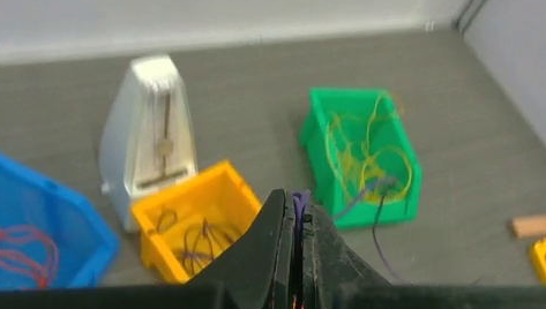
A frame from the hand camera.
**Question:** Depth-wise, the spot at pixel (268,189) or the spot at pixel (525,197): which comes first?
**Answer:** the spot at pixel (268,189)

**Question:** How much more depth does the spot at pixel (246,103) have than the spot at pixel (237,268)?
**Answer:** 63.8 centimeters

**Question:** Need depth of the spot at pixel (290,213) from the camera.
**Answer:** 12.5 centimeters

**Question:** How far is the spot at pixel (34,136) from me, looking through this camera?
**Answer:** 61.6 centimeters

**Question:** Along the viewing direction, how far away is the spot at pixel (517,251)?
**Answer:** 68.8 centimeters

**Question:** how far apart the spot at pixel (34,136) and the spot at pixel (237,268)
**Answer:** 59.6 centimeters

